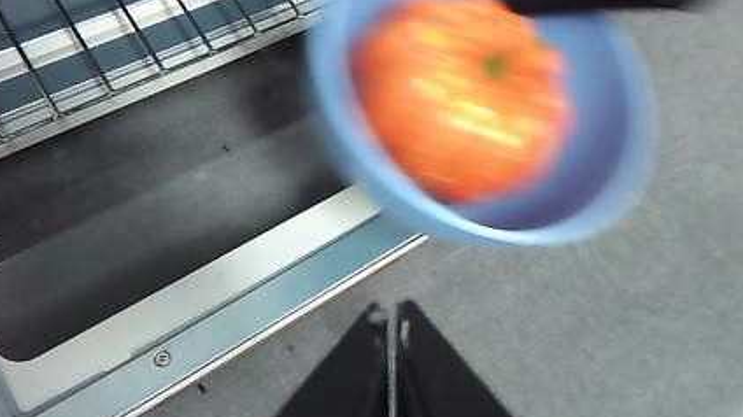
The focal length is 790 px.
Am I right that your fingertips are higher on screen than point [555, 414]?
Yes.
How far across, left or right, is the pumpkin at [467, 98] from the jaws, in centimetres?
Should be 2.6 centimetres right.
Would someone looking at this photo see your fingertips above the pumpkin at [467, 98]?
No.
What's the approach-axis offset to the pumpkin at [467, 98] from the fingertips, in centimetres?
17.4 centimetres from the fingertips.
